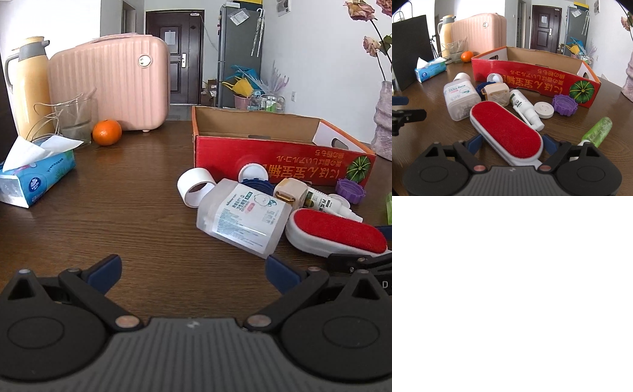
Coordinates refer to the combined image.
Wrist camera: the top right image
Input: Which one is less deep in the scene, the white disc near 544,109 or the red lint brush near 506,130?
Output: red lint brush
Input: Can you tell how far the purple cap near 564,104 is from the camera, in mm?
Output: 209
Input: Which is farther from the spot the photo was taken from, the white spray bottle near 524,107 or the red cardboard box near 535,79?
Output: red cardboard box
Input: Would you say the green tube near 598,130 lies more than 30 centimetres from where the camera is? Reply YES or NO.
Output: NO
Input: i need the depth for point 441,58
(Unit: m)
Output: 0.375
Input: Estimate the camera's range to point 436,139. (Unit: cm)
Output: 15.8
